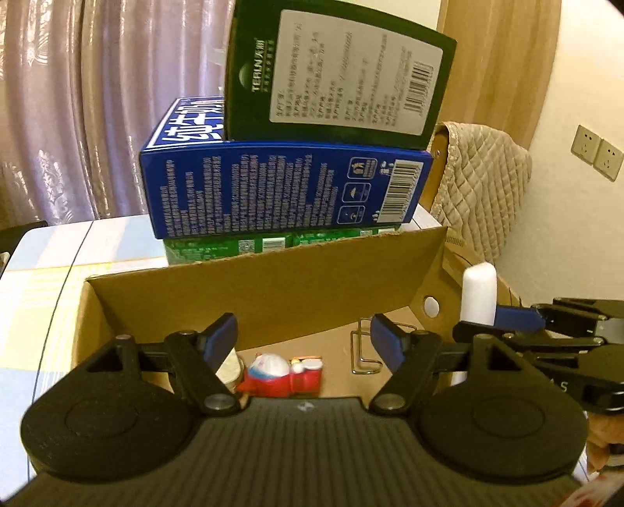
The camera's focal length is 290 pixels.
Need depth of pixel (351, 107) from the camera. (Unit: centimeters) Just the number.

22.3

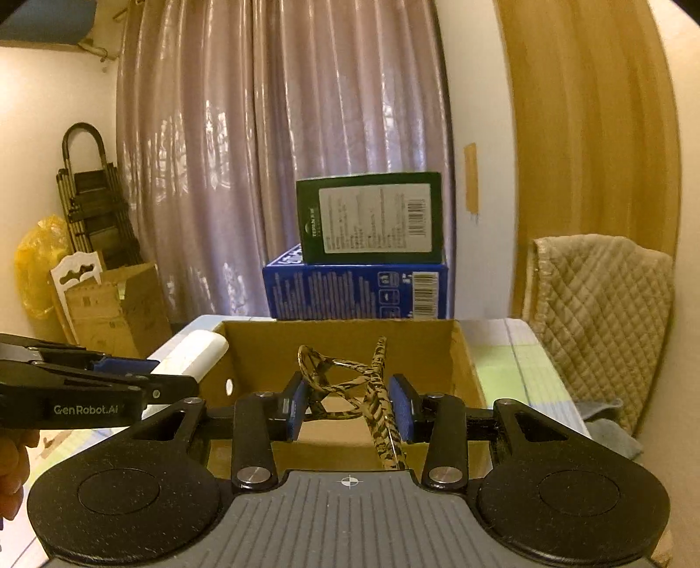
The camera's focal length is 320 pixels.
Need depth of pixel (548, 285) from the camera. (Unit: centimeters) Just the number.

55.1

